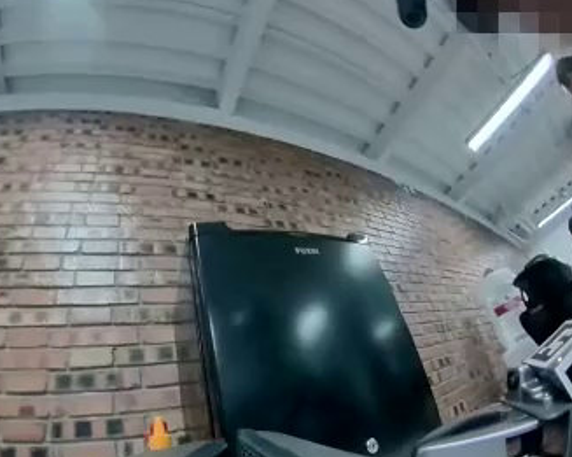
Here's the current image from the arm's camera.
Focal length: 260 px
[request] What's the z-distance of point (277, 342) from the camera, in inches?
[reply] 13.2 inches
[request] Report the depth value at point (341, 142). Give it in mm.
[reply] 2473 millimetres
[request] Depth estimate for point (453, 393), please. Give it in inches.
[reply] 40.6 inches
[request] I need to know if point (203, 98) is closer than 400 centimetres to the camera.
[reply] Yep
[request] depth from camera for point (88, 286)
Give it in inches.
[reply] 23.5 inches
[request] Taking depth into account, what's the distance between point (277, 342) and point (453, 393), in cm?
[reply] 123.1 centimetres
